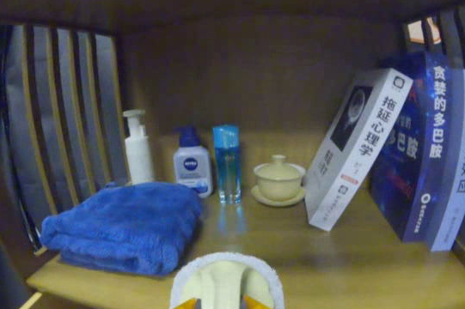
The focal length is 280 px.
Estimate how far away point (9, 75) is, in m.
0.500
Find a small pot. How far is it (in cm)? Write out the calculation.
Pixel: (280, 175)
Endpoints: (257, 165), (299, 192)
Span in pixels = √((299 − 257)² + (192 − 165)²) = 50 px
Physical span ≈ 7.8 cm
Depth = focal length × physical span ÷ span in pixels = 280 × 7.8 ÷ 50 = 43.7 cm
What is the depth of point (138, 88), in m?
0.493
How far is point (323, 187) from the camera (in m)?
0.359
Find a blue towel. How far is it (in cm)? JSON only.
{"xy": [124, 233], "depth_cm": 27.6}
